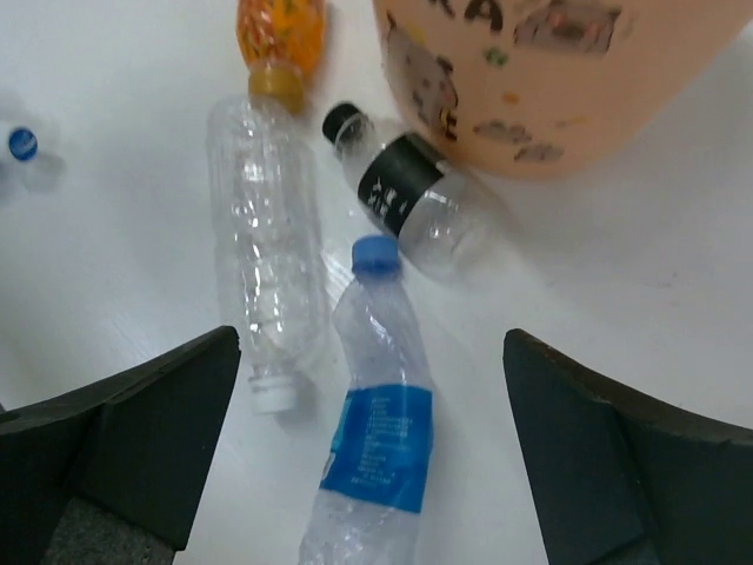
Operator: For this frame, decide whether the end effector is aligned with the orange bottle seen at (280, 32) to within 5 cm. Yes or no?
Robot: No.
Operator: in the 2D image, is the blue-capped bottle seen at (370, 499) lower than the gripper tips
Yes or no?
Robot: Yes.
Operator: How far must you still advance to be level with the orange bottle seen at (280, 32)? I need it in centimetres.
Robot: 26.2
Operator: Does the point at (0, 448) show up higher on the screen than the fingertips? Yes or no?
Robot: No.
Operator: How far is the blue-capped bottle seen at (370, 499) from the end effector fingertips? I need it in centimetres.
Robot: 13.2
